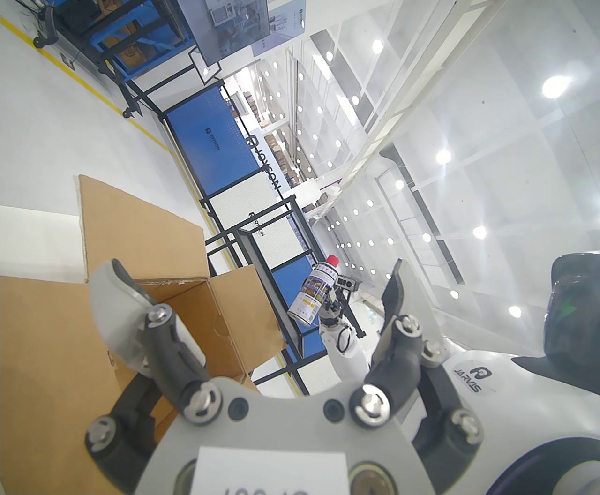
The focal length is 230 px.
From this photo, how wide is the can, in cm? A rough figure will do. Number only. 6
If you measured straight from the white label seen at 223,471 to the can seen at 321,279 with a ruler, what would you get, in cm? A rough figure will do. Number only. 52
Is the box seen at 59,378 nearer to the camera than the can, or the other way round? box
